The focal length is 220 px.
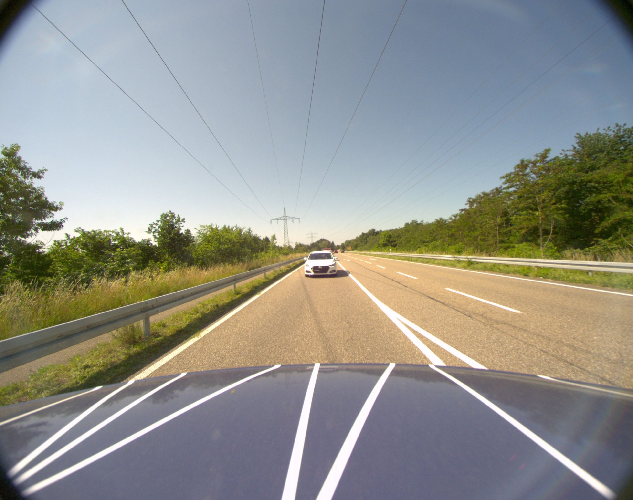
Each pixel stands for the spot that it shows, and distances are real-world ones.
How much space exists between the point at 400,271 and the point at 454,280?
455 cm

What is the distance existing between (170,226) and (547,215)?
29450mm

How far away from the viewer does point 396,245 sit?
2535 inches

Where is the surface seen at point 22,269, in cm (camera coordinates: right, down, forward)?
(-1711, 101, 1287)

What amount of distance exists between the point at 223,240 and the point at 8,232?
10.7 m

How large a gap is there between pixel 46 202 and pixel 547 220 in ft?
109

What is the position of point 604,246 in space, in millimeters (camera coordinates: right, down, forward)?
(17914, -342, 13879)

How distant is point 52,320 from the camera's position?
17.0ft

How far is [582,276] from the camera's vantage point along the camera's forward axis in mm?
7932

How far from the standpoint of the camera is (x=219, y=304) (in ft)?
23.0

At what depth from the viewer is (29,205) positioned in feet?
36.1

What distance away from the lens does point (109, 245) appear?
45.7 feet

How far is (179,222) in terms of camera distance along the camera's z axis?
16.2m

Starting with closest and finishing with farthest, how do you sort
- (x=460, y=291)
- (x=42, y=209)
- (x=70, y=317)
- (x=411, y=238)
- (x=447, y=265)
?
1. (x=70, y=317)
2. (x=460, y=291)
3. (x=42, y=209)
4. (x=447, y=265)
5. (x=411, y=238)

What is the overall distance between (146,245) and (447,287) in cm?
1738

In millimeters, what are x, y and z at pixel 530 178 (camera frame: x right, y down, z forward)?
(18197, -6314, 18993)

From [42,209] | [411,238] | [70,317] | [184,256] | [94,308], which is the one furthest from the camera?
[411,238]

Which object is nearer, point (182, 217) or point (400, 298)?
point (400, 298)

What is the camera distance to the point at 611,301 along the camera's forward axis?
5887mm

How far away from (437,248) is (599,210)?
1344 cm

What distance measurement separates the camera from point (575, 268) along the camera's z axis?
8.07 m

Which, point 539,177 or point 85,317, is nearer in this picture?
point 85,317

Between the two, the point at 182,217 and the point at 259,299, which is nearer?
the point at 259,299
